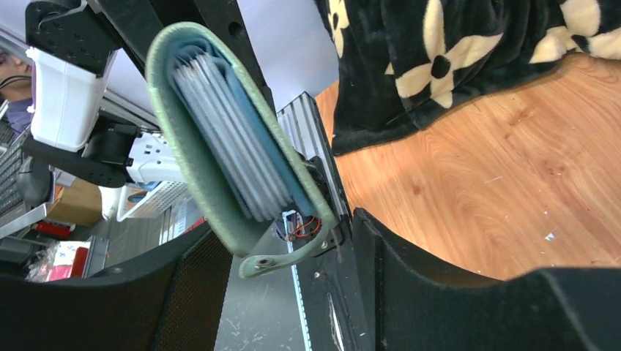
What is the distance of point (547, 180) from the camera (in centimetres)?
37.7

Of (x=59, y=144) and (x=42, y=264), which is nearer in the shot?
(x=59, y=144)

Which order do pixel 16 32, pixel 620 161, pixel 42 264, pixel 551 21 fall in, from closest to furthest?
pixel 620 161 → pixel 551 21 → pixel 16 32 → pixel 42 264

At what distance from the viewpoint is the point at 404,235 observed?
461mm

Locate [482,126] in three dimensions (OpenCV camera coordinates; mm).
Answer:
(255, -68, 455)

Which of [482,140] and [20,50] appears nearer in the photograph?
[482,140]

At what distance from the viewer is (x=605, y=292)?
0.032 meters

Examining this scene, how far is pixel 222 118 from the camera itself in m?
0.095

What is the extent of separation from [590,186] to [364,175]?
0.979ft

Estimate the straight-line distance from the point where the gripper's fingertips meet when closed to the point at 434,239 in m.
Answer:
0.342

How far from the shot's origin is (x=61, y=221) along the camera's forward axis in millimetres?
3766

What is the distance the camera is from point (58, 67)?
0.287 m

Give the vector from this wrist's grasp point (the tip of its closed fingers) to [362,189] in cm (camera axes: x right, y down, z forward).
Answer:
(10.0, 0.7, 39.5)

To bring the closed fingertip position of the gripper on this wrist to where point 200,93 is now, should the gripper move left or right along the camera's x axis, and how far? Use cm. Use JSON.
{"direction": "left", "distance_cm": 2.7}

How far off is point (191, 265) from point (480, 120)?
0.483 metres

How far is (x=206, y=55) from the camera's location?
99 mm

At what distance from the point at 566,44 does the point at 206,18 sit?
461 mm

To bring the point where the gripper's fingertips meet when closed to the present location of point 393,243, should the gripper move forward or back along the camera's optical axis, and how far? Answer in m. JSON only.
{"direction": "back", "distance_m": 0.051}

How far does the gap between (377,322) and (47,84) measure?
0.376 m

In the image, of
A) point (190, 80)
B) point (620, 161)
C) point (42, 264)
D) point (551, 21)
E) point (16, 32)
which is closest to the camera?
point (190, 80)

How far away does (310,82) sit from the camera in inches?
29.79

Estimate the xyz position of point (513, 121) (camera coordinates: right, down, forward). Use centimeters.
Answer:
(28.4, -7.2, 43.0)

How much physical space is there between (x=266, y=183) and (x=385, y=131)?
1.579 ft

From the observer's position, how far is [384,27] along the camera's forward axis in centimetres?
43.5

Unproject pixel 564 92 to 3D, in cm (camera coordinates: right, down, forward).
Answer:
(33.4, -10.6, 40.5)

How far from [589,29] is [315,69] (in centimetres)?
48.7

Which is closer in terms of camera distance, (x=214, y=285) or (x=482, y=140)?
(x=214, y=285)
